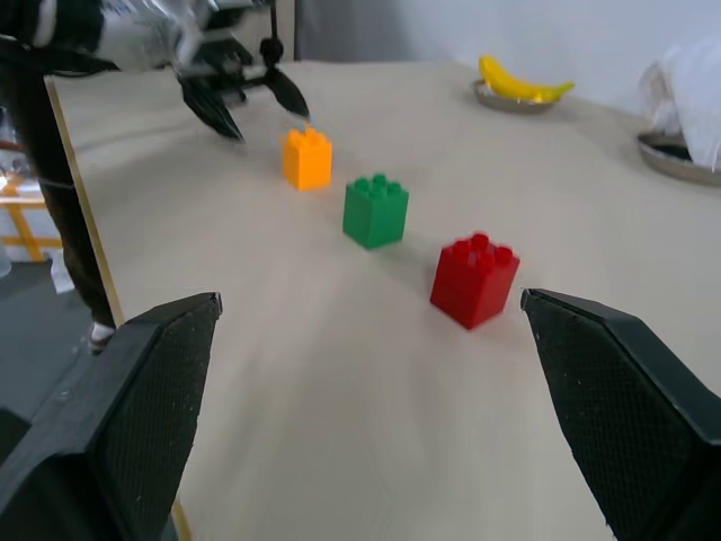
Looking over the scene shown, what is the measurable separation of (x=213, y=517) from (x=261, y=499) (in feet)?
0.057

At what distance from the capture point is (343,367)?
22.1 centimetres

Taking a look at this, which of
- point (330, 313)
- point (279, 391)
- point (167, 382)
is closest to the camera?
point (167, 382)

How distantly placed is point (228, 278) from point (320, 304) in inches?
2.41

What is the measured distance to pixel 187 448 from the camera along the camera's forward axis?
0.267 ft

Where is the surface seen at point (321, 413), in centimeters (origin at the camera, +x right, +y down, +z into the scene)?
(-1.3, 6.5, 19.7)

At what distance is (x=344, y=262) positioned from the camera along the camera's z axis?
300 mm

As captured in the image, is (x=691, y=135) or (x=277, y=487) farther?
(x=691, y=135)

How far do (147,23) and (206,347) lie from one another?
37.0 cm

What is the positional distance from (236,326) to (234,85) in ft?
0.890

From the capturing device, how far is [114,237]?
301 millimetres

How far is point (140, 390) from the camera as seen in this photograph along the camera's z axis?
0.064 metres

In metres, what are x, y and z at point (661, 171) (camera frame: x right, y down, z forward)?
(0.347, -0.107, 0.491)

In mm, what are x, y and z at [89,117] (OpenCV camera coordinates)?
(-295, -169, 500)

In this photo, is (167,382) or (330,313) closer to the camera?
(167,382)

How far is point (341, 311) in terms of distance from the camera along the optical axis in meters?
0.256

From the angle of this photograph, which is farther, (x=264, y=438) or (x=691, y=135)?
(x=691, y=135)

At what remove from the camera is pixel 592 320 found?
78mm

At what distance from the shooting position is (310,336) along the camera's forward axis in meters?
0.238

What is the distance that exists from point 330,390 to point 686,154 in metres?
0.547

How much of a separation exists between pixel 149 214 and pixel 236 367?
17.2 cm

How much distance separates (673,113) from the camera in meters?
0.550

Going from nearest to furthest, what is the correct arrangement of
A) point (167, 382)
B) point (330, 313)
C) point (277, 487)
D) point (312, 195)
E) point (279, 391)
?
point (167, 382)
point (277, 487)
point (279, 391)
point (330, 313)
point (312, 195)
